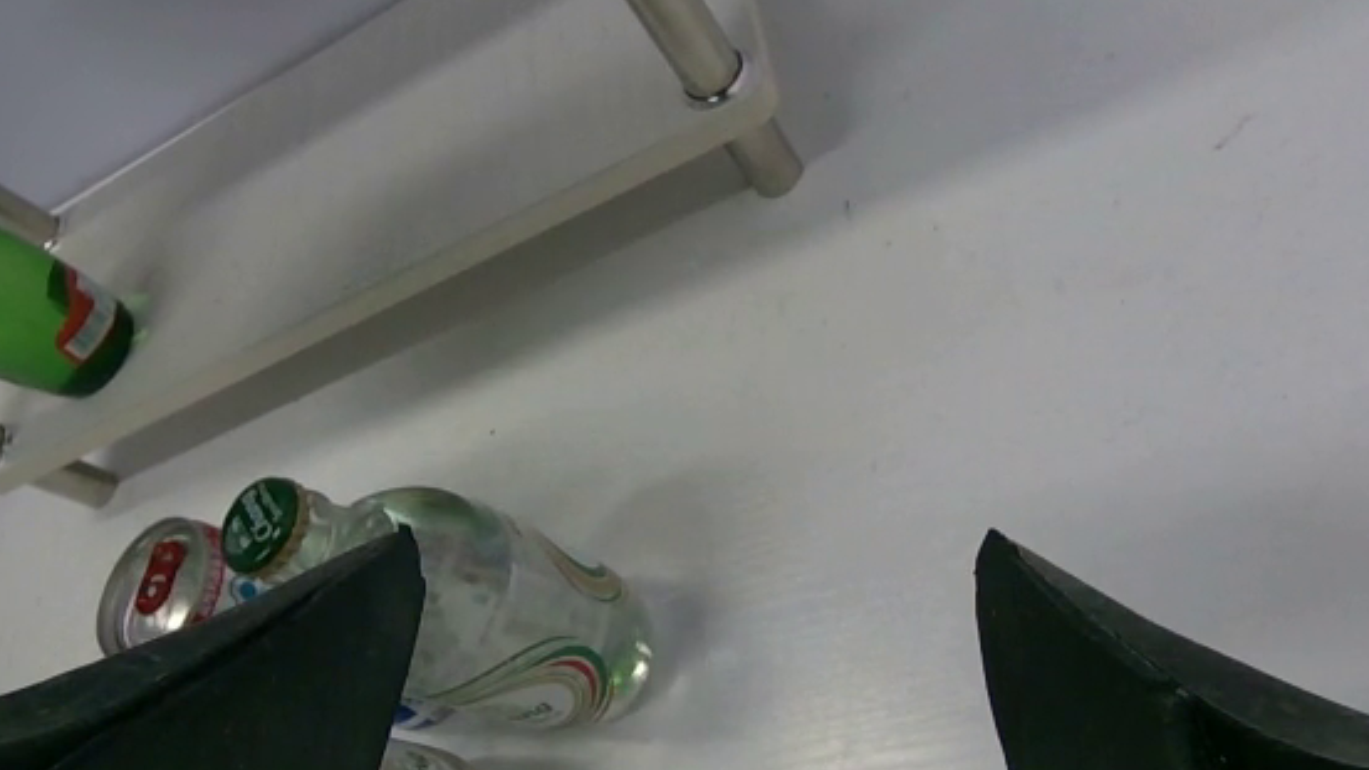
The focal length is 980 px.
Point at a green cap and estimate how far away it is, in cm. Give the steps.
Location: (266, 523)
Opposite edges: (266, 479), (266, 573)
Apparent span = 573 - 479 = 94 px
True span ~ 2.6 cm
Distance from the camera = focal length * true span / apparent span = 980 * 2.6 / 94 = 27.1 cm
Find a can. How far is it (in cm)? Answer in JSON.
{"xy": [172, 583], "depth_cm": 31.6}
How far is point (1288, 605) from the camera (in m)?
0.289
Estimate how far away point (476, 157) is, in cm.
44.7
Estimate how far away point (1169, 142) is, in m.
0.367
